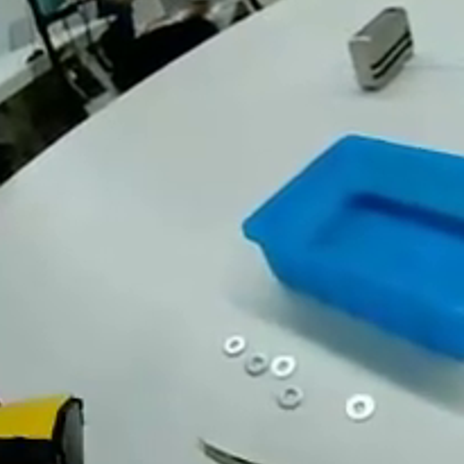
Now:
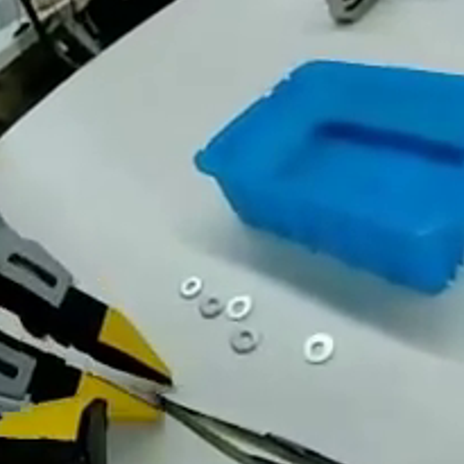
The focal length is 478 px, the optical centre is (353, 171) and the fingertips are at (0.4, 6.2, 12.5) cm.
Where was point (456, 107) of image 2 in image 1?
out of view
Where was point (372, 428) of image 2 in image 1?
out of view
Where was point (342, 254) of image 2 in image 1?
[380, 322]
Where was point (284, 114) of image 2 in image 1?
[322, 185]
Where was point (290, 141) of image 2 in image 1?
[327, 210]
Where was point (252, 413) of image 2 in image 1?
[300, 463]
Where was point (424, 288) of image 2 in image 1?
[453, 354]
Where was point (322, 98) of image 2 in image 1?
[358, 172]
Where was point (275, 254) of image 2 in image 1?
[315, 318]
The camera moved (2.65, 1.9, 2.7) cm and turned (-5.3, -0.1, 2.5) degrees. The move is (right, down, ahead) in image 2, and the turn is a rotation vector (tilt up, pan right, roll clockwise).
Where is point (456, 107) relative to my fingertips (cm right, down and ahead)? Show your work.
In image 1: out of view, so can't triangulate
Depth by eye ≈ 27.3 cm
Right of the camera = (x − centre x) × depth / focal length = (456 − 353) × 27.3 / 478 = 5.9 cm
Down from the camera = (y − centre y) × depth / focal length = (107 − 171) × 27.3 / 478 = -3.7 cm
Offset = (right, down, depth) − fingertips = (5.9, -3.7, 27.3) − (0.4, 6.2, 12.5) = (5.5, -9.9, 14.8) cm
Between the fingers? no
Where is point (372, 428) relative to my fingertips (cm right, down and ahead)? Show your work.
In image 1: out of view, so can't triangulate
Depth by eye ≈ 18.3 cm
Right of the camera ≈ 0.8 cm
Down from the camera ≈ 11.0 cm
Offset = (right, down, depth) − fingertips = (0.8, 11.0, 18.3) − (0.4, 6.2, 12.5) = (0.4, 4.8, 5.8) cm
Between the fingers? no
